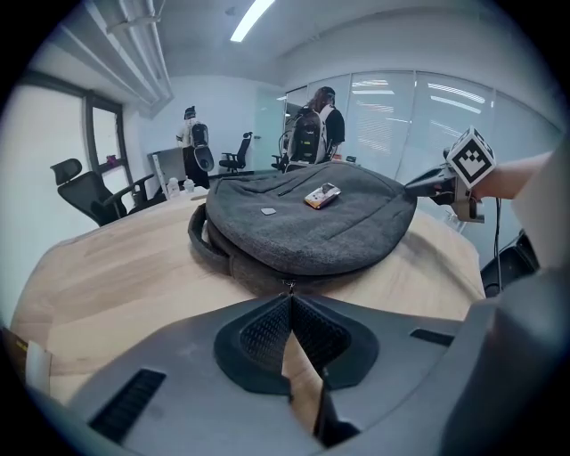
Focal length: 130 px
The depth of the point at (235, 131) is 265.1 centimetres.
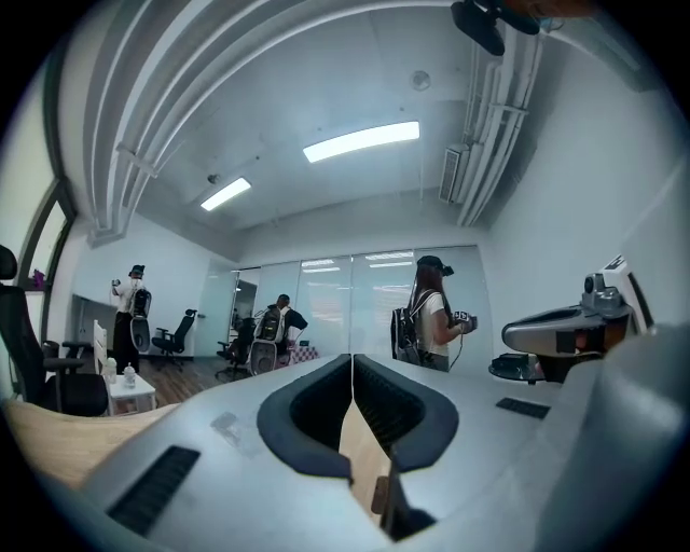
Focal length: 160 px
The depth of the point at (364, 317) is 253.9 centimetres.
